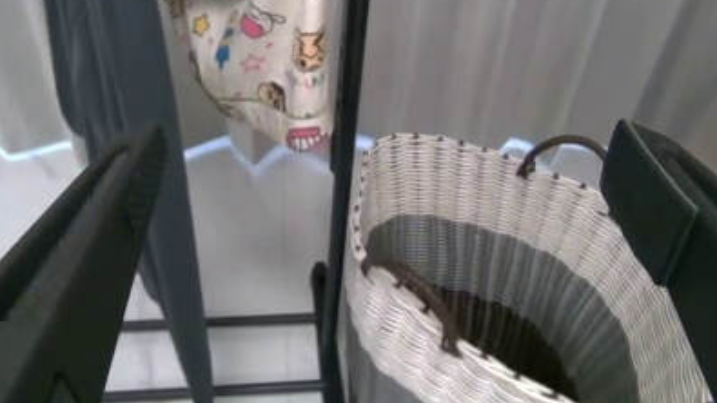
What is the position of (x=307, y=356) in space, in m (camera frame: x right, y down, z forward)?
(-0.094, 0.286, 1.105)

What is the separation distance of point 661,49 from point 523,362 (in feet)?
3.112

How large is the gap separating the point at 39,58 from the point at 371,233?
90.2 cm

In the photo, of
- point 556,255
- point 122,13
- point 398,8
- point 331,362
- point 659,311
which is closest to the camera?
point 122,13

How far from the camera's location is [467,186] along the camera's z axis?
916 millimetres

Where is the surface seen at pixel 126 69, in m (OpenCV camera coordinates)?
(-0.194, -0.110, 0.475)

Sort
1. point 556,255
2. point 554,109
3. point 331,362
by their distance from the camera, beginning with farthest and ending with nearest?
point 554,109 > point 331,362 > point 556,255

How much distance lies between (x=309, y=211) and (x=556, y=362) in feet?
2.134

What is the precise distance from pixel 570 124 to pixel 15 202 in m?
1.416

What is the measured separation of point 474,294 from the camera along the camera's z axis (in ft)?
3.377

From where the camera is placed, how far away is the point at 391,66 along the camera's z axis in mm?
1402

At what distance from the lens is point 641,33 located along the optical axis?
1.428m

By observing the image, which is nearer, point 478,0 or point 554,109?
point 478,0

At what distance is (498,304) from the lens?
3.330ft

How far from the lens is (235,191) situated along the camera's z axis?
1.382m

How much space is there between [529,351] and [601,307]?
0.611ft

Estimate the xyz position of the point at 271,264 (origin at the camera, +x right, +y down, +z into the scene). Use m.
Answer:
(-0.185, 0.131, 1.254)

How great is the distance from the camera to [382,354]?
72.7 centimetres

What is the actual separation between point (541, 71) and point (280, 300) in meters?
0.862

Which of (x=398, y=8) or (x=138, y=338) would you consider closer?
(x=138, y=338)

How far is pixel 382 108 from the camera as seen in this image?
1.486 m

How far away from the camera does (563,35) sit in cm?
140.2
